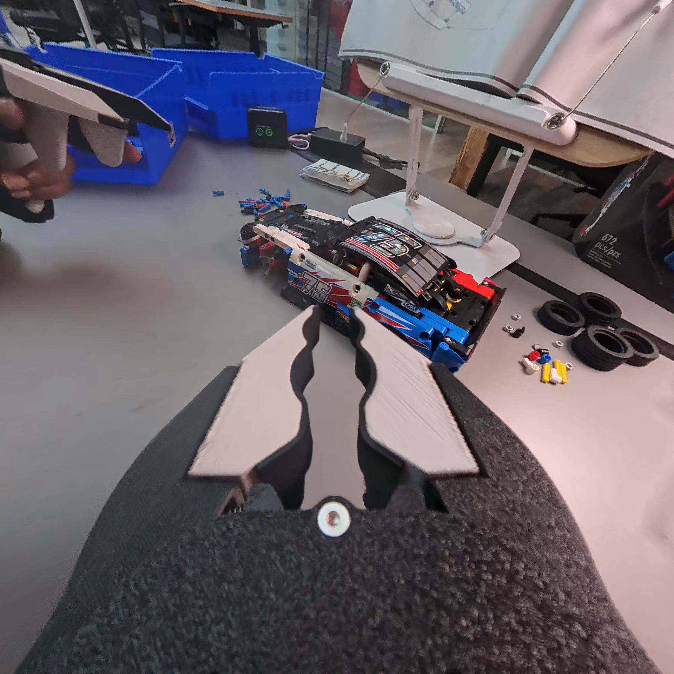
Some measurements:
Measure the straight-line distance from the point at column 116, row 290 to the point at column 149, row 471. Report lengths in centimetres. A rough figure will do. Number only.
Answer: 28
Estimate how far the point at column 343, row 143 lies from the point at column 394, row 113 in the physical scene. Report lengths in centimetres. A rough figure will do. Number only.
Answer: 460
For the point at column 209, row 141 and the point at column 149, row 471, whose distance to the camera is larger?
Answer: point at column 209, row 141
Please report the distance between the lens and the point at column 116, row 290. Report lengths in centimetres. A rough figure will do. Number only.
Answer: 27
i need the depth for the point at column 448, row 69
Report lengths in centimetres. A rough figure will do. Number only.
Answer: 27
How far is it from the point at column 209, row 141 over to the point at column 97, row 137 in centimetres? A rough figure will do. Number only.
Answer: 38
Depth comparison between the point at column 343, row 143 and the point at column 97, row 137: which is farther?
Answer: point at column 343, row 143
From where this photo was taken, how far away is the point at column 394, row 113 in centimetres? A rough figure will do. Number only.
Answer: 409
